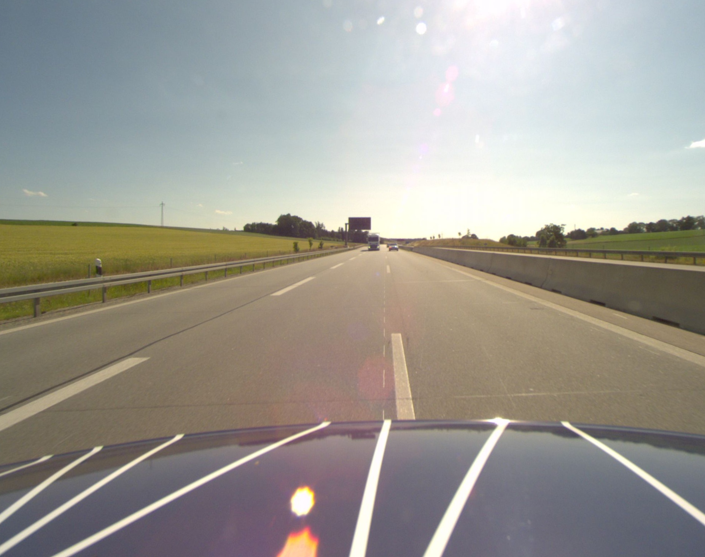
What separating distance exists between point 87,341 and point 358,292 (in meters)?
7.05

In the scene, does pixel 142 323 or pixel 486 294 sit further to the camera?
pixel 486 294

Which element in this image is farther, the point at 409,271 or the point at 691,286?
the point at 409,271

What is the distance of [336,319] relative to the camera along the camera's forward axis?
7848 millimetres

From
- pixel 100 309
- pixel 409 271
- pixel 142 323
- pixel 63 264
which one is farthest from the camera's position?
pixel 63 264

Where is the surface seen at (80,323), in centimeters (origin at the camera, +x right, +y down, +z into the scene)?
(-617, 99, 883)

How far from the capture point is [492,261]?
16.5m

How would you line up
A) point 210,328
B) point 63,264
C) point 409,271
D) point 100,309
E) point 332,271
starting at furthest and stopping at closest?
point 63,264
point 332,271
point 409,271
point 100,309
point 210,328

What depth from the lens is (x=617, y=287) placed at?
7.27 meters

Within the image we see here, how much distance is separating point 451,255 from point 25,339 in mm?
24641

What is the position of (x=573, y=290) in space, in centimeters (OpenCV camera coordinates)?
(610, 35, 899)

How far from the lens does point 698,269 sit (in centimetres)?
1579

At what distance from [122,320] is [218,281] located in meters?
8.90

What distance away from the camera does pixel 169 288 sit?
53.3ft

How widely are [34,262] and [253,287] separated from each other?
23798 millimetres

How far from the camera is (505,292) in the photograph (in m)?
10.3

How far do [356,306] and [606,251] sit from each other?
25.8 metres

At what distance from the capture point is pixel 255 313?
9.12 metres

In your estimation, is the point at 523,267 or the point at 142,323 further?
the point at 523,267

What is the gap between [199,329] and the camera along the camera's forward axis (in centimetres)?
768

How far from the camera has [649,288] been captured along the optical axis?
6.32 m

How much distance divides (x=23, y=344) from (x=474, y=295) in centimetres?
1014

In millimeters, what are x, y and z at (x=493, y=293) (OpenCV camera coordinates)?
(4369, 458, 10330)
